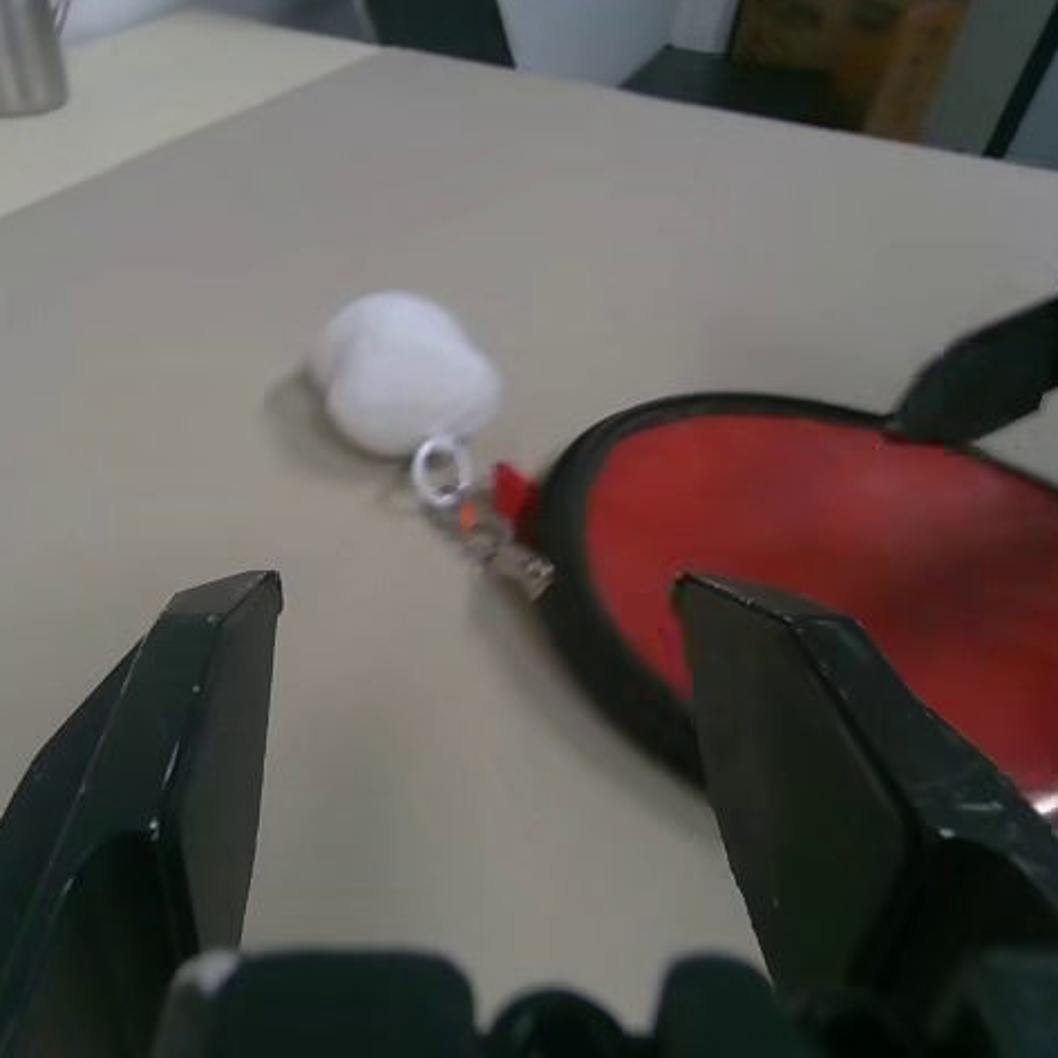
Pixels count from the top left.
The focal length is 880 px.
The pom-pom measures 0.054 m across.
